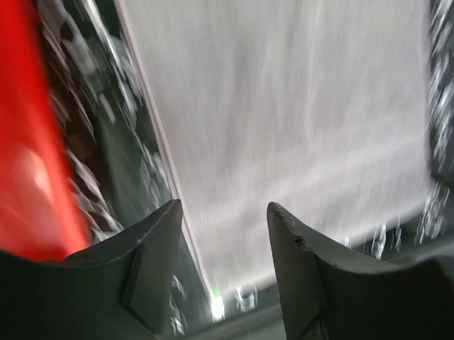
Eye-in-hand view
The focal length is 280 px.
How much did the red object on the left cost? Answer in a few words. Can't tell from the photo.
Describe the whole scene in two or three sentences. Two dark gripper fingers reach in from the bottom of a blurry close-up view. Beyond them is a large, pale greyish-pink flat surface, with shiny, transparent-looking material along its edges. A bright red object is at the left, against a dark green background.
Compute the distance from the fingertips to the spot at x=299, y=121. Looks like 20.1 centimeters.
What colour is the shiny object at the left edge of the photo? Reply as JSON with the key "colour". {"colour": "red"}
